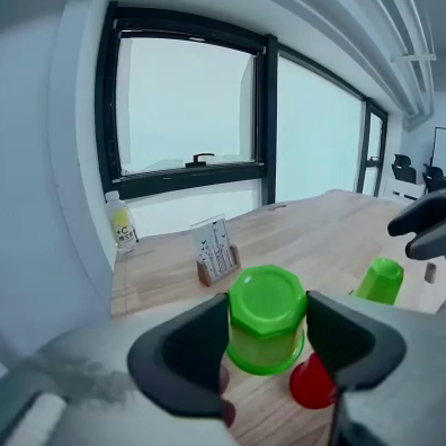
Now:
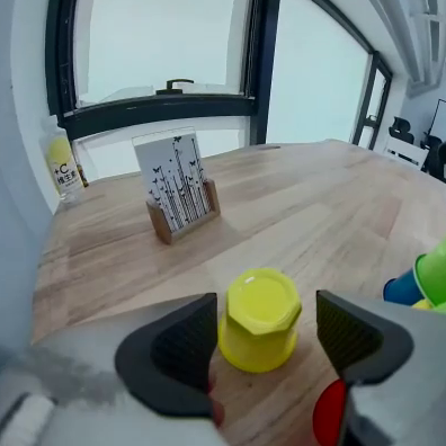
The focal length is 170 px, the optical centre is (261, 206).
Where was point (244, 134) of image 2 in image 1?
[257, 194]
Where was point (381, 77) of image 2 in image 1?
[376, 119]
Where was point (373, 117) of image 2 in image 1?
[375, 158]
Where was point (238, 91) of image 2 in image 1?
[250, 159]
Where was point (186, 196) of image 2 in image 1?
[219, 256]
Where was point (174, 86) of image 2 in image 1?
[199, 159]
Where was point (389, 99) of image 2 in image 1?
[387, 138]
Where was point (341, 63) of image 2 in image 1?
[337, 117]
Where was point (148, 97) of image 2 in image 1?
[179, 169]
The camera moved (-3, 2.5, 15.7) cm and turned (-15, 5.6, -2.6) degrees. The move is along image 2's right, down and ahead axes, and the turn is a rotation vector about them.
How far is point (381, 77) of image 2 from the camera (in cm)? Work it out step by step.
Match in image 1: (376, 119)
Lens distortion: too large to triangulate
Depth by eye ≈ 174.8 cm
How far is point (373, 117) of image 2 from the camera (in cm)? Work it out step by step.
Match in image 1: (375, 158)
Lens distortion: too large to triangulate
Depth by eye ≈ 209.5 cm
